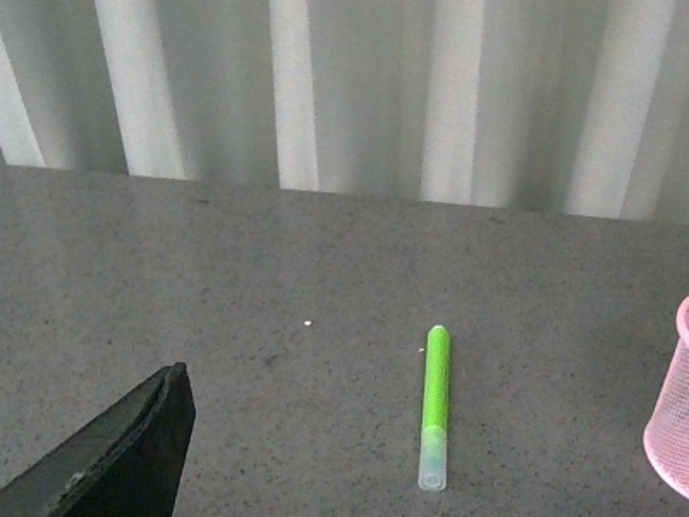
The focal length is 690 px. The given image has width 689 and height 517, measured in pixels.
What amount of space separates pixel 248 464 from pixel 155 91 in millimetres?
394

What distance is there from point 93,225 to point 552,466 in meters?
0.445

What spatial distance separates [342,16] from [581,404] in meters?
0.379

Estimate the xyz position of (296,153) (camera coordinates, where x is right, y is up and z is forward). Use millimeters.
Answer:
(-46, 102, 671)

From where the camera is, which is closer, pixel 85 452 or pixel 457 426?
pixel 85 452

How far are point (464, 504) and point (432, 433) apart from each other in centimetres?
4.6

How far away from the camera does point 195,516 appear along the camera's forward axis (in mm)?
373

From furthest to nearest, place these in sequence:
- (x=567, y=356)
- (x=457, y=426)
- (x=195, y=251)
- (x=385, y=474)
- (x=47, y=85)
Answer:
(x=47, y=85) > (x=195, y=251) > (x=567, y=356) > (x=457, y=426) > (x=385, y=474)

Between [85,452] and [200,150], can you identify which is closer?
[85,452]

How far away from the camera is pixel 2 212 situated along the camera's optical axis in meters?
0.653

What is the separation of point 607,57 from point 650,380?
28.5 cm

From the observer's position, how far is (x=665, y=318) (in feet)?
1.696

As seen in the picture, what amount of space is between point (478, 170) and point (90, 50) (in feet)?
1.296

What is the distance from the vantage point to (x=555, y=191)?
682 millimetres

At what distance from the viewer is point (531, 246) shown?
0.608 meters

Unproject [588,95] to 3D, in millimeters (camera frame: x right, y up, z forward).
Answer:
(224, 150, 611)

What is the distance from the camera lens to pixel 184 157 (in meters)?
0.698

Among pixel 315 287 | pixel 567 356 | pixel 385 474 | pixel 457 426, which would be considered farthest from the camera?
pixel 315 287

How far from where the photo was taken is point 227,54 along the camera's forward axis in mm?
671

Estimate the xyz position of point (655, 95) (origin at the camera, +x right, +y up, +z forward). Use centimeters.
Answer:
(27.2, 14.3, 57.7)

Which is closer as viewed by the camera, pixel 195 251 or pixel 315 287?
pixel 315 287

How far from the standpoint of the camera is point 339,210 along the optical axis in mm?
661

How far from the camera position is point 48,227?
2.061ft
